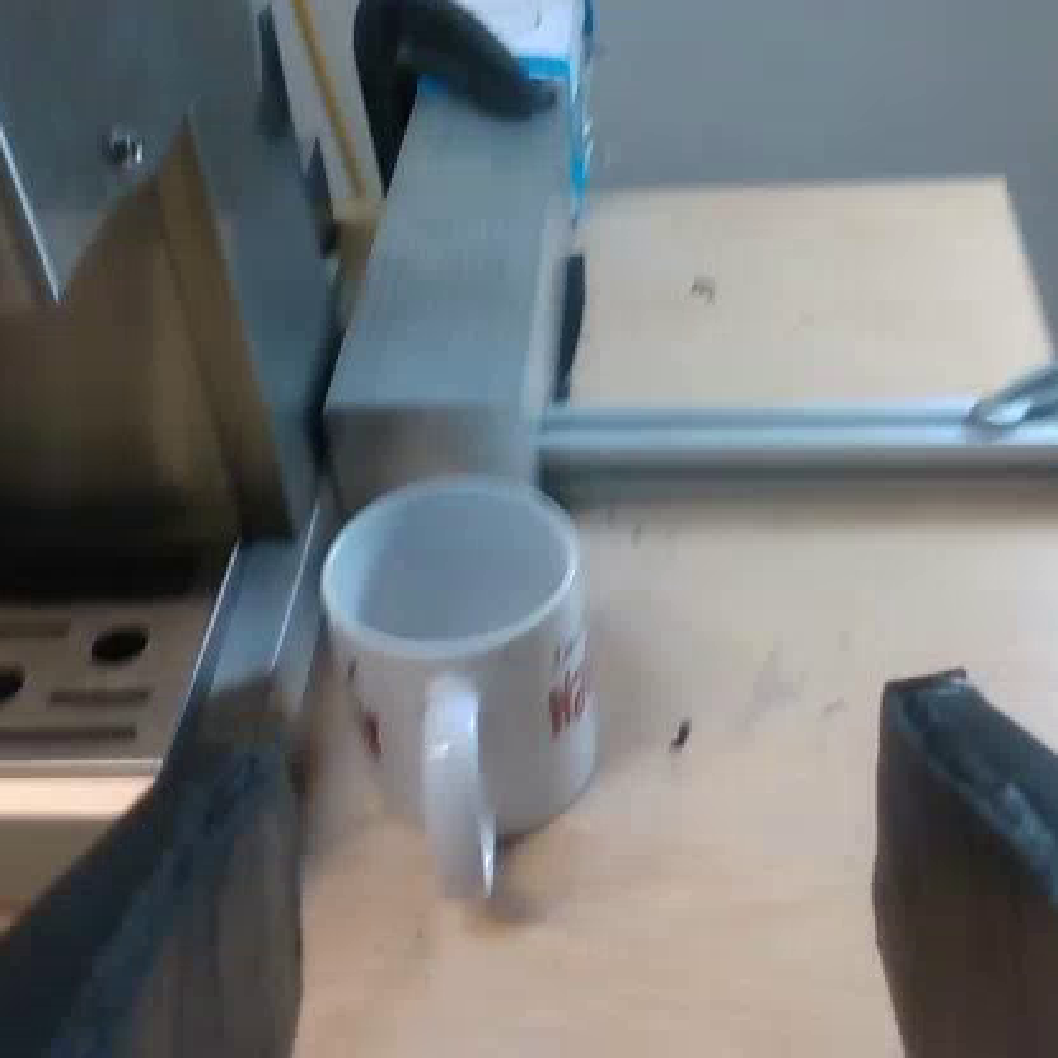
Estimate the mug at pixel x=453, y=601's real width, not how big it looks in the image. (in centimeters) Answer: 7.6 centimeters.
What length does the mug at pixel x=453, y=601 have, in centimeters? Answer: 13.5 centimeters.
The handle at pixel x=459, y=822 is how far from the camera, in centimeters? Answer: 44.5 centimeters.
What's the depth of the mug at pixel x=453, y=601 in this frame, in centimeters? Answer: 53.8 centimeters.
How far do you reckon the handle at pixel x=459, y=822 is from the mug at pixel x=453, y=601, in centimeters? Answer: 10.9 centimeters.
